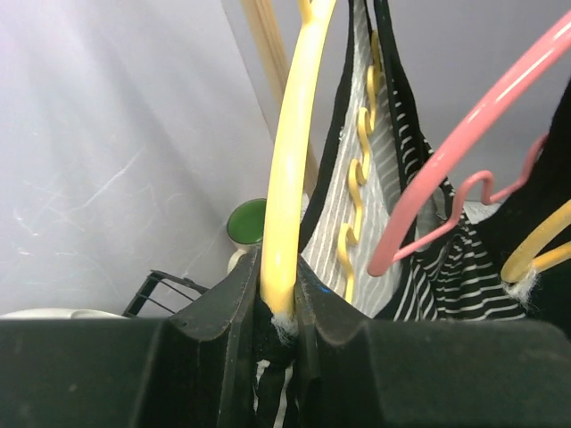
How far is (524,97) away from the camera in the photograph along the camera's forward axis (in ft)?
1.619

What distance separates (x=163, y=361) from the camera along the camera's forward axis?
0.035 m

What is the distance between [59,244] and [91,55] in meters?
0.200

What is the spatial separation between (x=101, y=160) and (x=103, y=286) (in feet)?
0.487

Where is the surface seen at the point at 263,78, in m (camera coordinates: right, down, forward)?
(-0.026, -0.241, 0.604)

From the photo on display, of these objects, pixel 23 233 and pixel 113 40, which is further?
pixel 113 40

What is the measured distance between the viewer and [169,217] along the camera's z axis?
1.609ft

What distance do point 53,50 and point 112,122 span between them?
8.7 centimetres

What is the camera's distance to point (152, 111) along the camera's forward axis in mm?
440

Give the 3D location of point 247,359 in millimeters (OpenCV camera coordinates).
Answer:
(-7, 34, 82)

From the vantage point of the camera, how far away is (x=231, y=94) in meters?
0.575

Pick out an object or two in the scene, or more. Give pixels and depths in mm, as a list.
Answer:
- yellow shoulder (290, 160): 119 mm

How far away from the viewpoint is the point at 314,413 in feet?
0.213

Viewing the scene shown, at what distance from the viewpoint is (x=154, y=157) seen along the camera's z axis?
1.490 feet

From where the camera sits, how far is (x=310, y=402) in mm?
66

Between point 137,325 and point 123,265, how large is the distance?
1.446 feet

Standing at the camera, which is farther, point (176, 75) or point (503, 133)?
point (503, 133)

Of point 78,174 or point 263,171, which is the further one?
point 263,171
